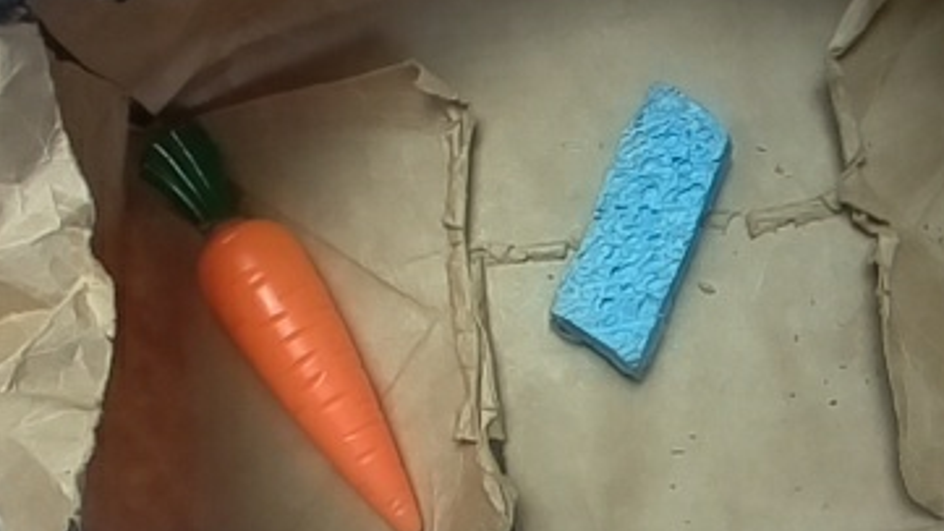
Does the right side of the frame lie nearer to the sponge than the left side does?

Yes

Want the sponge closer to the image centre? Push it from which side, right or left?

Right

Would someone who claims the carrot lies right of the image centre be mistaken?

Yes

